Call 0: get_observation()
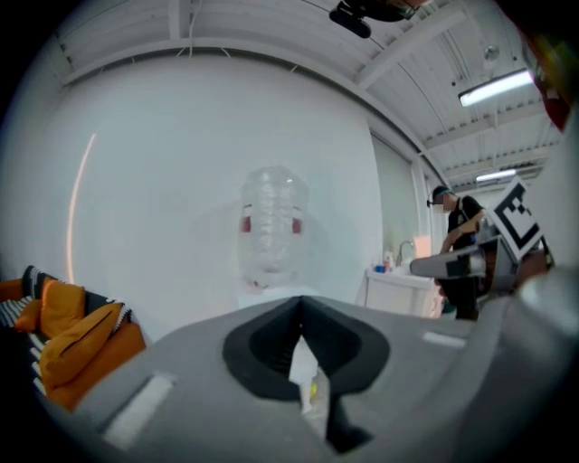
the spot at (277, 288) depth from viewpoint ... 51 cm
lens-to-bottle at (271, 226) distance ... 49 cm
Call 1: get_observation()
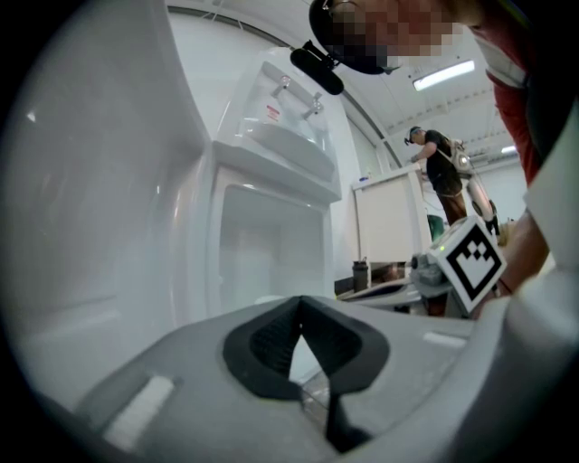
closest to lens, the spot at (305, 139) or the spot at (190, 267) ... The spot at (190, 267)
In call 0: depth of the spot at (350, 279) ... 101 cm
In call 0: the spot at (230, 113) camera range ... 70 cm
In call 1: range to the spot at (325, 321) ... 7 cm
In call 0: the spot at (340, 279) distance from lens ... 97 cm
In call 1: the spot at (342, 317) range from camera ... 6 cm
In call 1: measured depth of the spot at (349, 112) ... 180 cm
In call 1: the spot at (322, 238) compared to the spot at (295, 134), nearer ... The spot at (295, 134)
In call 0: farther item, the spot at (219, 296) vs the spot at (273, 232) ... The spot at (219, 296)
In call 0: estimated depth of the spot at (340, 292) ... 96 cm
